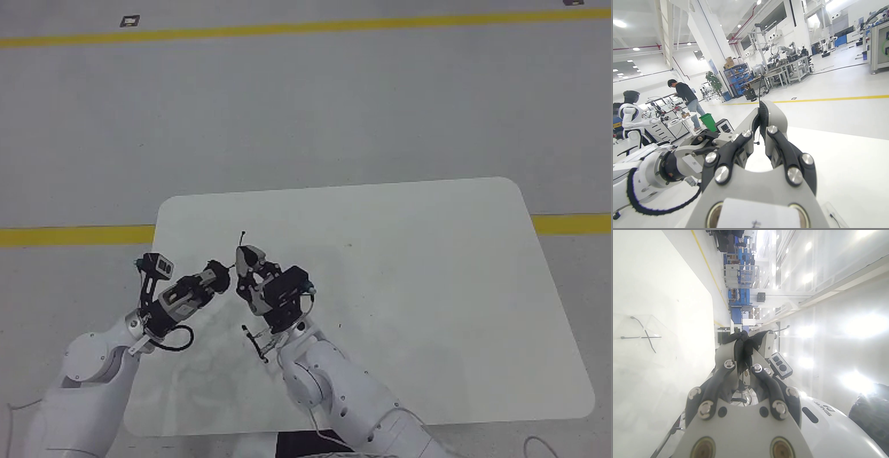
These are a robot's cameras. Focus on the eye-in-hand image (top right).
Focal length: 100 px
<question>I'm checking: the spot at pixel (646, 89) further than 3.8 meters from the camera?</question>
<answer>yes</answer>
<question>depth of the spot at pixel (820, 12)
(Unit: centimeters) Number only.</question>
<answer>490.2</answer>
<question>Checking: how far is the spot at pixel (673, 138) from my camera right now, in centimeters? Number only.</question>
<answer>269.2</answer>
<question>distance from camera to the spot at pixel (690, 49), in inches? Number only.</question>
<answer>221.2</answer>
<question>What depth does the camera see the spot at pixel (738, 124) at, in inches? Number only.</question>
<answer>93.8</answer>
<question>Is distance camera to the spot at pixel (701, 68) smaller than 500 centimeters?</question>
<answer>no</answer>
